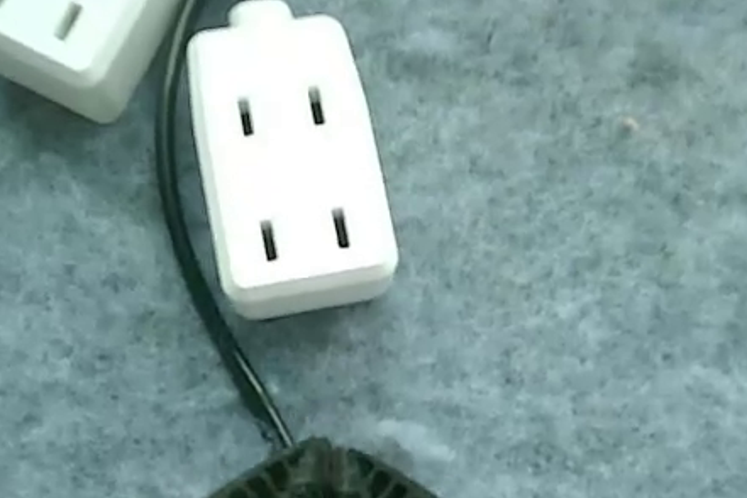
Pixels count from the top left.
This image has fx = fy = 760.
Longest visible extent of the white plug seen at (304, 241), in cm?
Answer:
~5.7 cm
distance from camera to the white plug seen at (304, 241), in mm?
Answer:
~125 mm
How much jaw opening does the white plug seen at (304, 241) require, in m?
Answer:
~0.029 m
